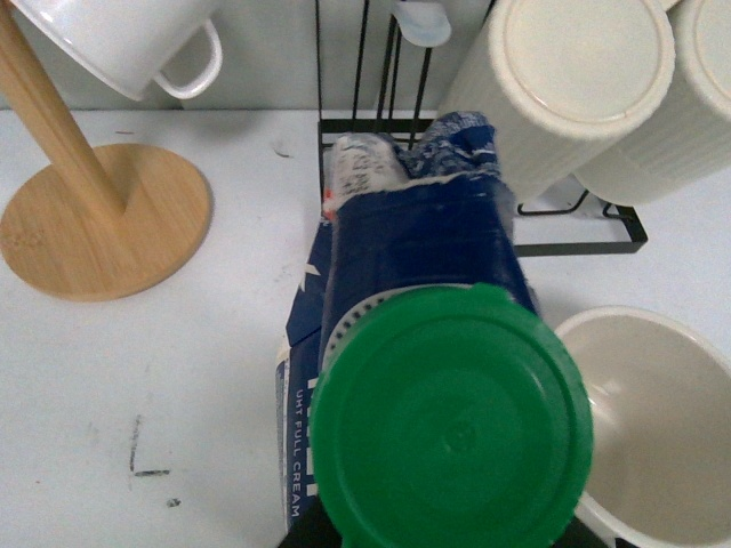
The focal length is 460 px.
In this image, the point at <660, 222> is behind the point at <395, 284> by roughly 28cm.
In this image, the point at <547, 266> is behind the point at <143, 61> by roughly 11cm.
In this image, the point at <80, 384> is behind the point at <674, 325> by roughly 5cm.
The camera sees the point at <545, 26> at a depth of 18cm.
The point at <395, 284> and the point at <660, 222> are 36cm apart.
